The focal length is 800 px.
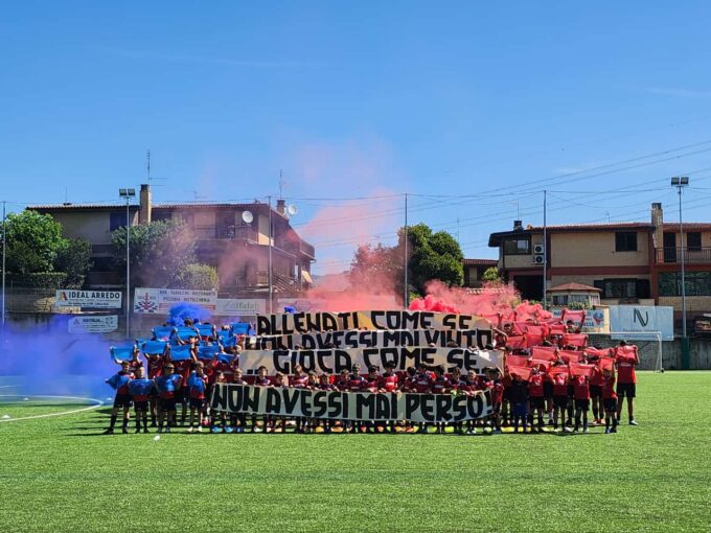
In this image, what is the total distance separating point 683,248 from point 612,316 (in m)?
11.9

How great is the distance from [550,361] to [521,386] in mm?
1267

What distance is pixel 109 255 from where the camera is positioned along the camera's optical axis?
57.4 metres

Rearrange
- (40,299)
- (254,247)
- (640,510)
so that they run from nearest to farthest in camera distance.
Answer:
1. (640,510)
2. (40,299)
3. (254,247)

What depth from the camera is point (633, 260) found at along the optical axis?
60.3 metres

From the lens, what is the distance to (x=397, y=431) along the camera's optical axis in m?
19.1

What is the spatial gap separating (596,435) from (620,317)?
3315 cm

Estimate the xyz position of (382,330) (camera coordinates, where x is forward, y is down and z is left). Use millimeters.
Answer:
(20938, 1675, -695)

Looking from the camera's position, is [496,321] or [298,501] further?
[496,321]

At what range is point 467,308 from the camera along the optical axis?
29484 mm

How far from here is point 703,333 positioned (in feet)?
173

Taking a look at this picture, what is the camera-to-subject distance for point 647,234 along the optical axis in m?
60.3

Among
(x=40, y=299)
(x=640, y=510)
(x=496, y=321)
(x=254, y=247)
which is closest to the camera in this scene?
(x=640, y=510)

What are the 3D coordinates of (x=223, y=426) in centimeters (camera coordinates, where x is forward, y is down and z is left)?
(1938, 387, 319)

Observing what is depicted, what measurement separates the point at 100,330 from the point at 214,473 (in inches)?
1382

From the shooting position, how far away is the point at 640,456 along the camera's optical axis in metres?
14.3

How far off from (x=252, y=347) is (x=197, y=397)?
2.70m

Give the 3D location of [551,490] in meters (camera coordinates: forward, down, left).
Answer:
(11.11, 3.10, -2.71)

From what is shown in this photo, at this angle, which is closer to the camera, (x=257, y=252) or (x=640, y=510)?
(x=640, y=510)

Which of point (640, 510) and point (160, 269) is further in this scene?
point (160, 269)

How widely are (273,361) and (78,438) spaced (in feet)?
16.7

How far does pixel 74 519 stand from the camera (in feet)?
31.4

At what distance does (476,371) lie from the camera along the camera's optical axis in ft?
64.7
